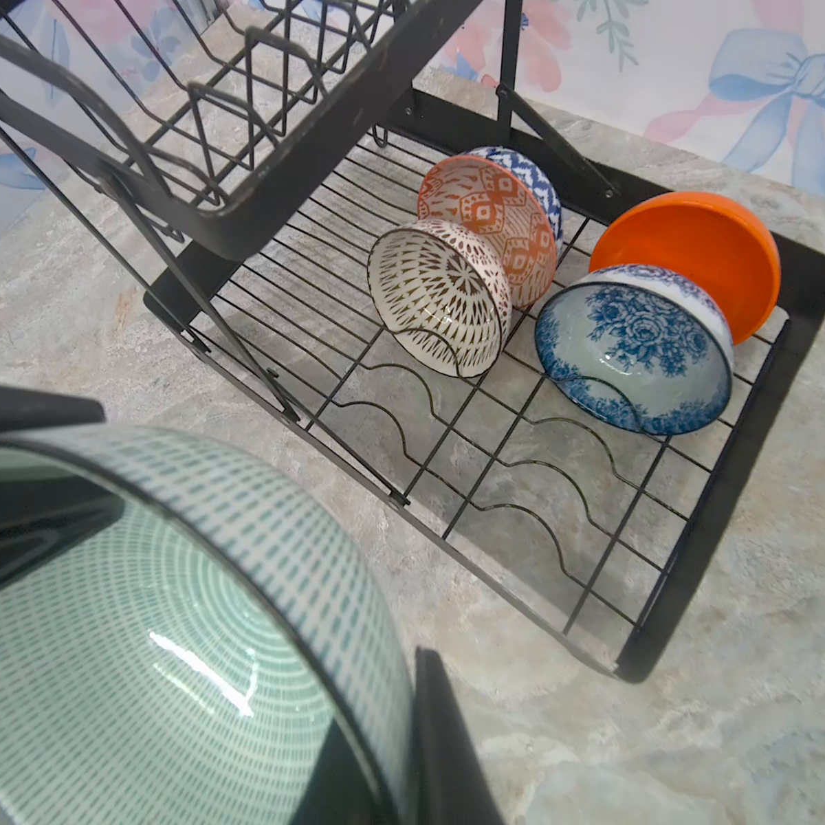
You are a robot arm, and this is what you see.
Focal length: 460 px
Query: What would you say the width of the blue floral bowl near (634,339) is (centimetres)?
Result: 11.7 centimetres, roughly.
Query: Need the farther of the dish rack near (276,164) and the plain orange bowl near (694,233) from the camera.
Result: It's the plain orange bowl.
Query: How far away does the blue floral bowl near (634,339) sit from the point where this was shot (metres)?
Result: The depth is 0.326 metres.
